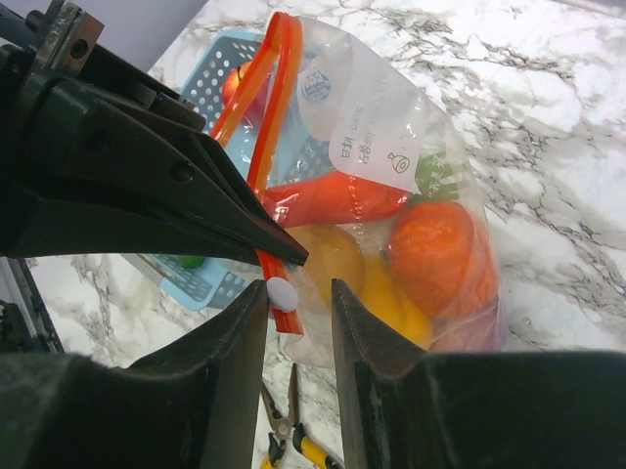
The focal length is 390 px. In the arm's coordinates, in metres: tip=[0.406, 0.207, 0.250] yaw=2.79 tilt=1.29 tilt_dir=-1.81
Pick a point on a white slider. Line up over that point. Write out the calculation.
White slider: pixel (281, 293)
Where the gripper would land: (407, 349)
Offset right in the image ≈ -0.009 m
Offset up in the image ≈ -0.001 m
Image right, in the arm's axes = (cos(yaw), sin(yaw)) = (cos(2.79), sin(2.79)) = (-0.939, 0.344)
Image up, in the arm's axes = (-sin(yaw), cos(yaw)) = (-0.344, -0.939)
Move = offset right * image right + offset up * image up = -0.009 * (-0.939, 0.344) + (-0.001) * (-0.344, -0.939) = (0.009, -0.002) m
Goal = tip + move = (0.406, 0.207) + (0.009, -0.002) = (0.415, 0.205) m
Length of the move = sqrt(0.009^2 + (-0.002)^2) = 0.009 m
Lined up to begin with (within 0.02 m)? 0.009 < 0.02, so yes
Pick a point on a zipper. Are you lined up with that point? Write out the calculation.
Zipper: pixel (283, 86)
Where the gripper would land: (407, 349)
Offset right in the image ≈ -0.008 m
Offset up in the image ≈ 0.101 m
Image right, in the arm's axes = (cos(yaw), sin(yaw)) = (cos(2.79), sin(2.79)) = (-0.939, 0.344)
Image up, in the arm's axes = (-sin(yaw), cos(yaw)) = (-0.344, -0.939)
Move = offset right * image right + offset up * image up = -0.008 * (-0.939, 0.344) + 0.101 * (-0.344, -0.939) = (-0.027, -0.098) m
Goal = tip + move = (0.406, 0.207) + (-0.027, -0.098) = (0.379, 0.109) m
Length of the move = sqrt((-0.027)^2 + (-0.098)^2) = 0.102 m
Lined up (within 0.02 m)? 0.102 >= 0.02, so no
